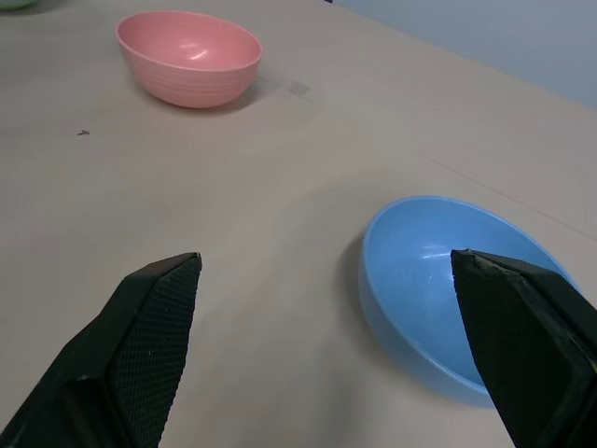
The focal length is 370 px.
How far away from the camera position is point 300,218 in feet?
0.926

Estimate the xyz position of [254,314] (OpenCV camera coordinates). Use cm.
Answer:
(-2.4, 5.4, 22.0)

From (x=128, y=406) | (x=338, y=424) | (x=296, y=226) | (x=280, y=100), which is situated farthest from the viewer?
(x=280, y=100)

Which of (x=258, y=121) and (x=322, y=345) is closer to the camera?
(x=322, y=345)

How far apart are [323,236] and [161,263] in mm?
194

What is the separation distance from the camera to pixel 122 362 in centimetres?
6.0

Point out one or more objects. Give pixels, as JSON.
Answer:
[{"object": "blue bowl", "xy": [448, 284]}]

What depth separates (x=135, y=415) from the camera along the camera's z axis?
0.064m

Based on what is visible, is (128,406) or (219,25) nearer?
(128,406)

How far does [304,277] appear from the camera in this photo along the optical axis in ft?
0.803

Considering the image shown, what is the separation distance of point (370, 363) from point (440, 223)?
108 millimetres

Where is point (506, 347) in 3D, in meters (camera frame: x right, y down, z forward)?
(0.043, 0.025, 0.073)

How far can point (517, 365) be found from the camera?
7.0cm

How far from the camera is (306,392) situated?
0.194 meters

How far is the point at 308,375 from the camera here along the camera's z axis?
0.201 meters

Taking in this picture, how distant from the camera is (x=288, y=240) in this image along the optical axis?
264mm

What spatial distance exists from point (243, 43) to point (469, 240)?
11.29 inches

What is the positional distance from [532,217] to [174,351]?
1.270 ft
